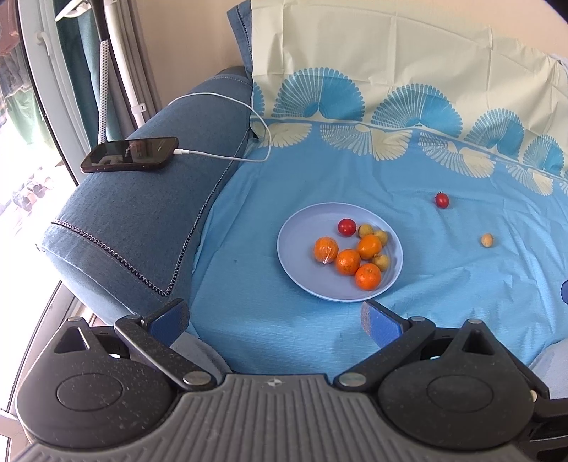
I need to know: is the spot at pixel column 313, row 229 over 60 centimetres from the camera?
nope
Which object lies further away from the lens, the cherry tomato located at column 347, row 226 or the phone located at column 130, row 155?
cherry tomato
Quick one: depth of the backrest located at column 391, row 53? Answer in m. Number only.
0.531
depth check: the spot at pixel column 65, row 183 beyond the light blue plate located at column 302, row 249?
yep
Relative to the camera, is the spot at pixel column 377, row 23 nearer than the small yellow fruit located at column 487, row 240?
nope
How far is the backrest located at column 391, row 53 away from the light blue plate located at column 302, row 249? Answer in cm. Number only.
58.7
